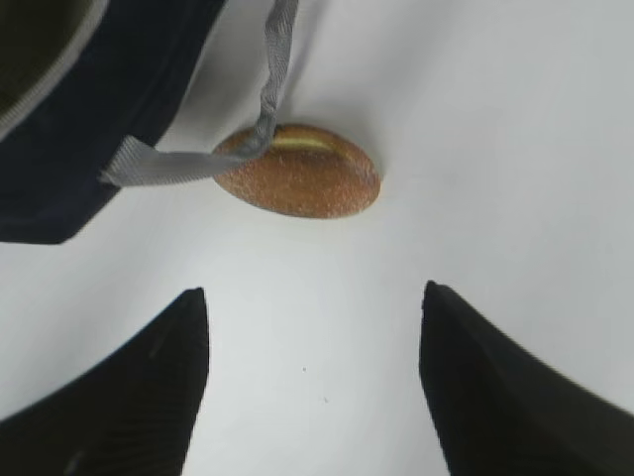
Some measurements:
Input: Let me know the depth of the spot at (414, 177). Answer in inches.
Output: Around 14.5 inches.
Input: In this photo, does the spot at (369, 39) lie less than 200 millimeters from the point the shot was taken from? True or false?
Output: False.
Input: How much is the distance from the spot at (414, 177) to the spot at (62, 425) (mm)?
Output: Around 326 millimeters.
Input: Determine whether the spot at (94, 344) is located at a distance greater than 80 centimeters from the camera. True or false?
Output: False.
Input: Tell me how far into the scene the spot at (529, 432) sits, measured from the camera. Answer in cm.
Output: Around 6.7 centimeters.
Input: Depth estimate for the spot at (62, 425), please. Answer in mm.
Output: Around 66 millimeters.
